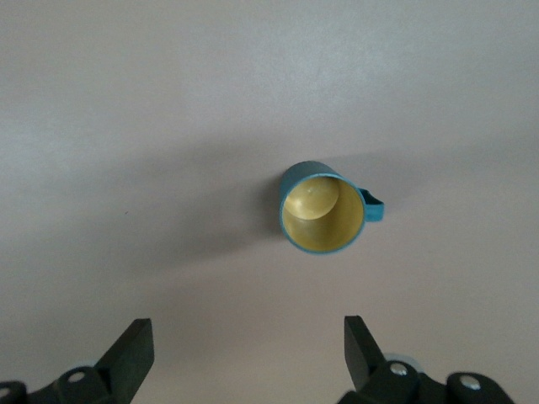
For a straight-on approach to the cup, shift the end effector 7.9 cm right and 2.2 cm up.
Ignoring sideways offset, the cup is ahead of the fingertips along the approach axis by 24.7 cm.
